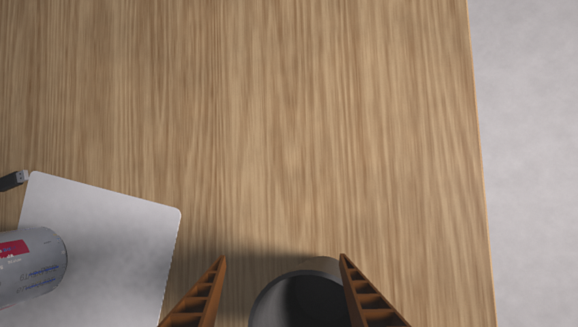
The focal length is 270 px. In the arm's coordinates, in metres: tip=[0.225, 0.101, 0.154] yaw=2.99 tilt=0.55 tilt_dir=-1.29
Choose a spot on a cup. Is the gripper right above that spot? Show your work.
Cup: at (303, 298)
Spot straight below the gripper: (307, 232)
Offset right in the image ≈ -0.003 m
Offset up in the image ≈ -0.057 m
Image right, in the arm's axes = (cos(yaw), sin(yaw)) = (cos(2.99), sin(2.99)) = (-0.989, 0.151)
Image up, in the arm's axes = (-sin(yaw), cos(yaw)) = (-0.151, -0.989)
Move = offset right × image right + offset up × image up = -0.003 × (-0.989, 0.151) + (-0.057) × (-0.151, -0.989) = (0.012, 0.056) m
New position = tip + move = (0.225, 0.101) + (0.012, 0.056) = (0.237, 0.157) m
Distance to move = √(0.012² + 0.056²) = 0.057 m
Lined up (within 0.02 m)? 0.057 ≥ 0.02, so no
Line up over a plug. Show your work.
Plug: at (13, 180)
Spot straight below the gripper: (307, 232)
Offset right in the image ≈ -0.341 m
Offset up in the image ≈ 0.049 m
Image right, in the arm's axes = (cos(yaw), sin(yaw)) = (cos(2.99), sin(2.99)) = (-0.989, 0.151)
Image up, in the arm's axes = (-sin(yaw), cos(yaw)) = (-0.151, -0.989)
Move = offset right × image right + offset up × image up = -0.341 × (-0.989, 0.151) + 0.049 × (-0.151, -0.989) = (0.330, -0.100) m
New position = tip + move = (0.225, 0.101) + (0.330, -0.100) = (0.555, 0.001) m
Distance to move = √(0.330² + (-0.100)²) = 0.345 m
Lined up before the move (within 0.02 m)? 0.345 ≥ 0.02, so no
